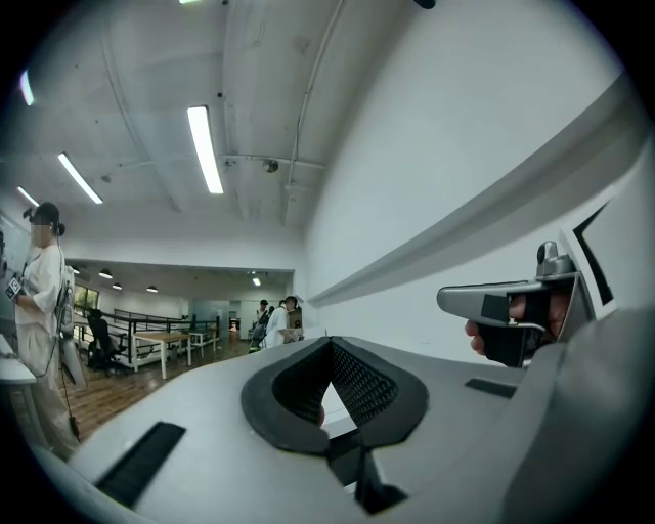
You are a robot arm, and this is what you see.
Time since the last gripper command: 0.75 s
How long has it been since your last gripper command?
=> It has been 0.75 s since my last gripper command.
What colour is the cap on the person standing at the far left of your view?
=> Black
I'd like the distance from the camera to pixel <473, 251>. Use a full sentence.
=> The camera is separated from pixel <473, 251> by 1.6 ft.
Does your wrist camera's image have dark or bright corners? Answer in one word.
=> Dark
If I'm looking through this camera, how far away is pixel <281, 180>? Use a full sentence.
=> From the viewpoint of this photo, pixel <281, 180> is 7.1 ft away.
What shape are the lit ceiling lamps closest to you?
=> Long, narrow rectangles
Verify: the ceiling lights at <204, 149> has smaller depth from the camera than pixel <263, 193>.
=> Yep
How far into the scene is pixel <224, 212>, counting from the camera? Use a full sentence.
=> The distance from the camera to pixel <224, 212> is 9.1 ft.
